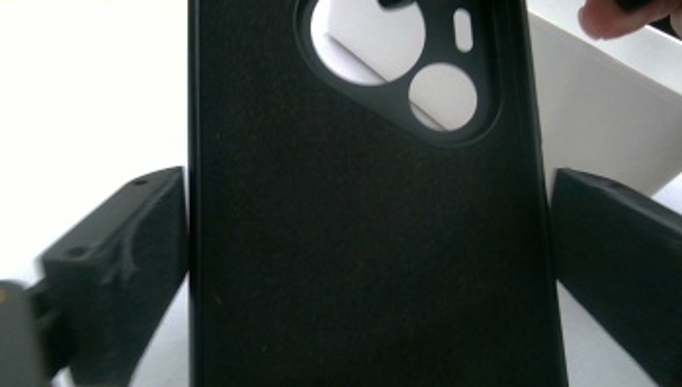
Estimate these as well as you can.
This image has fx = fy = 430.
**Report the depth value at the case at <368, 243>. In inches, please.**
3.6 in.

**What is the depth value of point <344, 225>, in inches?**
Depth: 3.6 in.

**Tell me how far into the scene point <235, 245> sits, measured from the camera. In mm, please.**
Approximately 88 mm.

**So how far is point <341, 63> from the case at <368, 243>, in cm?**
Looks like 26.9 cm.

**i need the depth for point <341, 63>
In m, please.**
Roughly 0.335 m from the viewpoint.

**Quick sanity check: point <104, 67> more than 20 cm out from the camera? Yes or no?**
Yes

